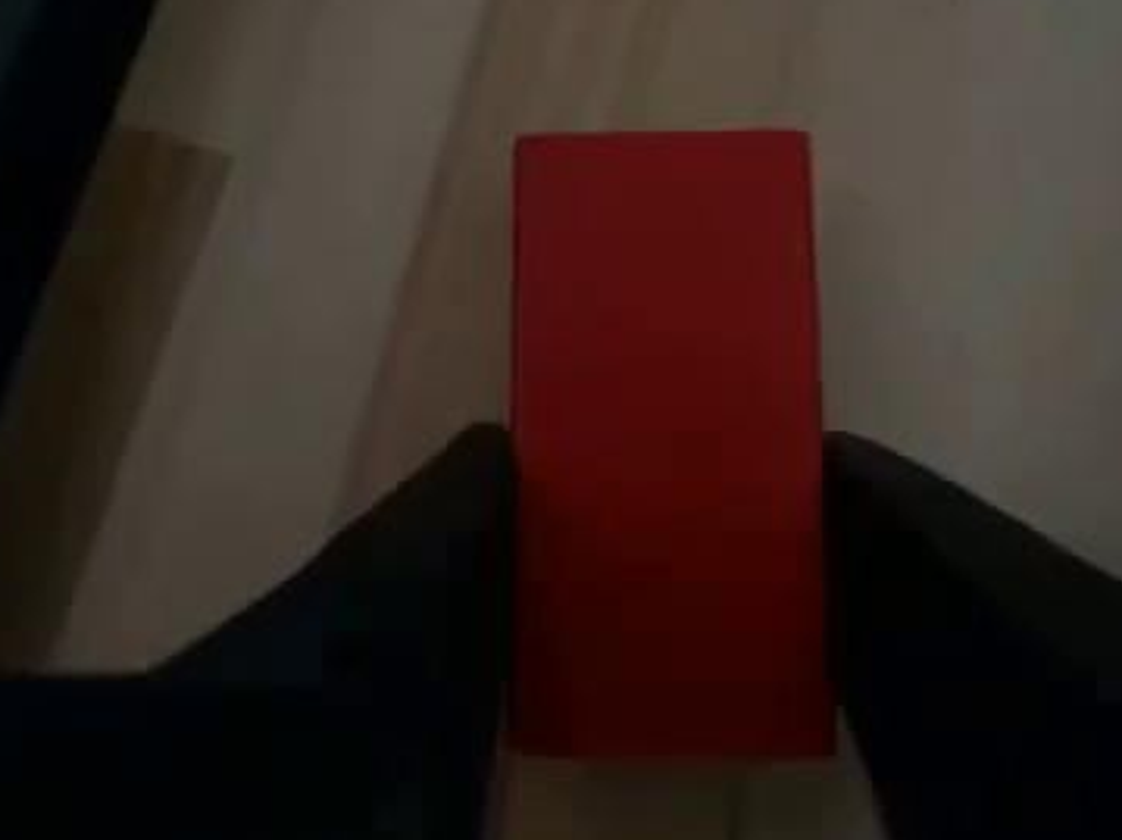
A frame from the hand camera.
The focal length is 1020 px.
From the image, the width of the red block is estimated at 2.8 cm.
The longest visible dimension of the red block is 5.7 cm.
